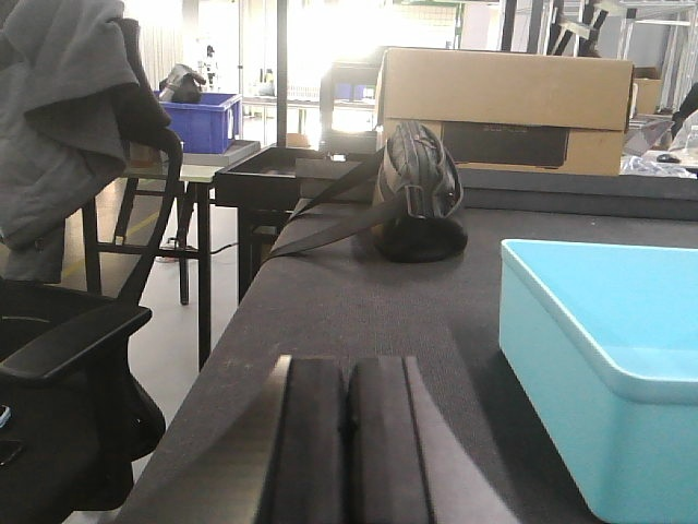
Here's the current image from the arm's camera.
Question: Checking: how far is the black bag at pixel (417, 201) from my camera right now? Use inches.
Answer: about 27.4 in

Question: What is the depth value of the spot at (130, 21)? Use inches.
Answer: about 41.0 in

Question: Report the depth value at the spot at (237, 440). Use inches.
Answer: about 3.3 in

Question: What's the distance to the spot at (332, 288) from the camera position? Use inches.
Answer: about 24.6 in

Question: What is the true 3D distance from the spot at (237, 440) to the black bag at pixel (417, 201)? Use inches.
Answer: about 24.7 in

